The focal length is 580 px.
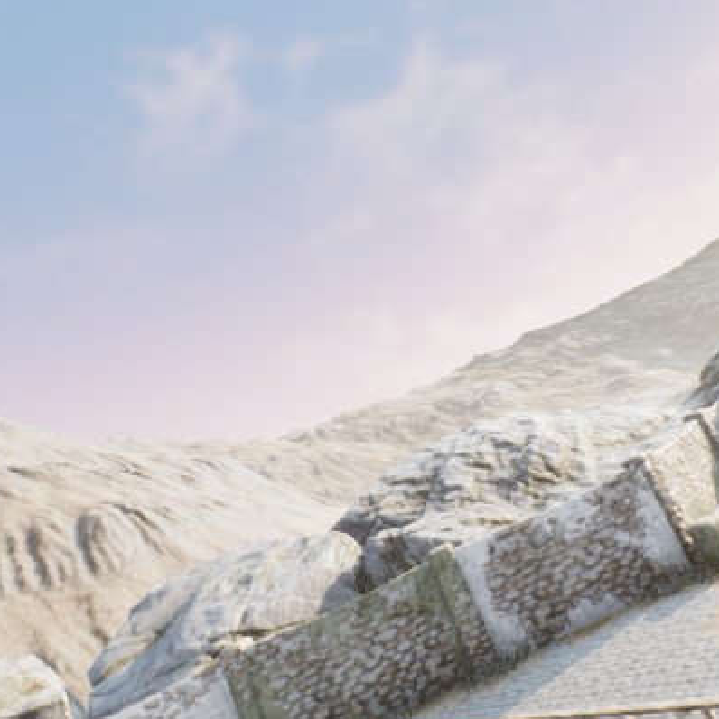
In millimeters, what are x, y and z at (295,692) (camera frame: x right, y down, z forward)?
(-1544, 8839, 16171)

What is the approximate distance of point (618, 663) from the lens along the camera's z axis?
11733 mm

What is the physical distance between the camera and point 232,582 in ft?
69.2

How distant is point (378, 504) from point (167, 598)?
8.76 meters

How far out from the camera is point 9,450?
6935cm

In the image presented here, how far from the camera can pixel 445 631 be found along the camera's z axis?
15472mm

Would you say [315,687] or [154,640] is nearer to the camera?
[315,687]

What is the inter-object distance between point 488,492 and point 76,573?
105ft

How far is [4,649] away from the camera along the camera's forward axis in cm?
3592

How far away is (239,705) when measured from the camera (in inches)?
648

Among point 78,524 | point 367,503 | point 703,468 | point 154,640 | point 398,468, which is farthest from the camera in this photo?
point 78,524

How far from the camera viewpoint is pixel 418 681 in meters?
15.5

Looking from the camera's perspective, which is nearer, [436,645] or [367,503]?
[436,645]

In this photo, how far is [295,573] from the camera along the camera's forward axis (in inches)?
795

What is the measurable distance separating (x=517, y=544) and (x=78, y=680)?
93.3 ft

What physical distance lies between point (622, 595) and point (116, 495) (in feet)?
157

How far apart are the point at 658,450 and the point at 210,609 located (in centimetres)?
1505

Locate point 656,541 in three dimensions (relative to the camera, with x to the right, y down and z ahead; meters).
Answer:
(7.85, 4.75, 14.53)

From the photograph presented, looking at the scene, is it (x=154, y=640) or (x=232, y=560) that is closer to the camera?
(x=154, y=640)

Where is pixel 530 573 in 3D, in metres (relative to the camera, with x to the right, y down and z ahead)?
(4.63, 5.66, 15.17)

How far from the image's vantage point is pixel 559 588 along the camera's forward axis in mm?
14946

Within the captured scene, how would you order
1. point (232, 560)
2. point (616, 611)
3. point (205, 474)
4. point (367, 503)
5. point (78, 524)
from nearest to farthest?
1. point (616, 611)
2. point (232, 560)
3. point (367, 503)
4. point (78, 524)
5. point (205, 474)

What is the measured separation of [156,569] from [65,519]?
10.4 meters
